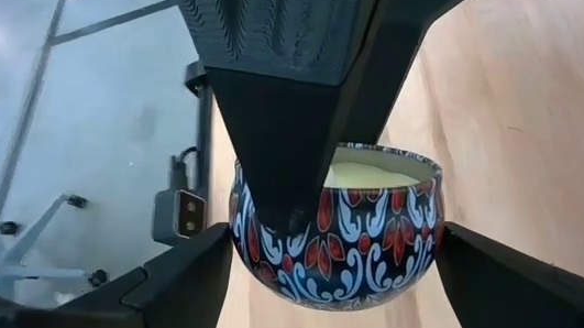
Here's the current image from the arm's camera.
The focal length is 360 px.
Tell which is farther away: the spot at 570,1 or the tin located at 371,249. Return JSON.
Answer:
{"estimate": "spot at 570,1"}
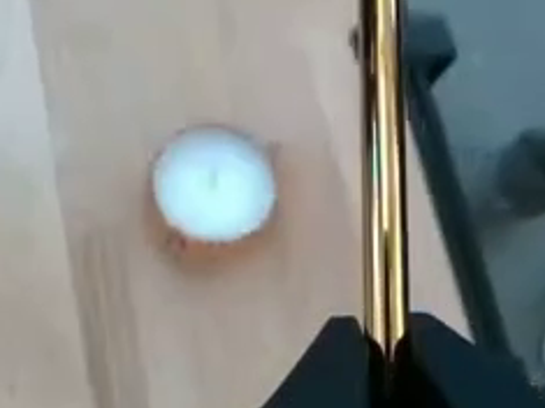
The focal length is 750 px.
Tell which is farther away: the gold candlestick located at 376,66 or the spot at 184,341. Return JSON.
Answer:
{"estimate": "spot at 184,341"}
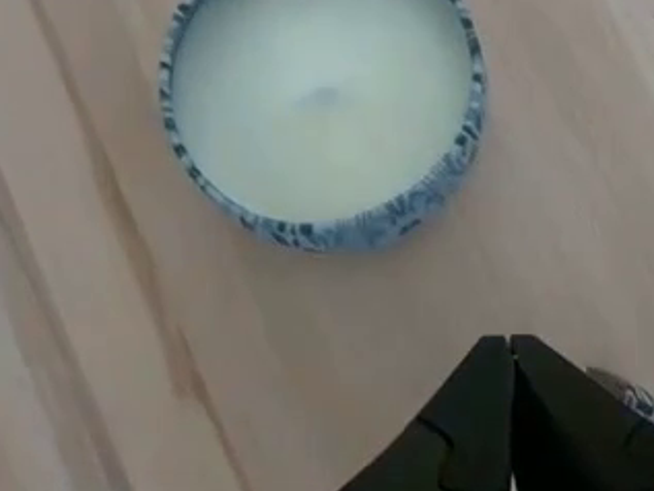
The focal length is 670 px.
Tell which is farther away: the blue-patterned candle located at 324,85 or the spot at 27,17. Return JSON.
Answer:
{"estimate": "spot at 27,17"}
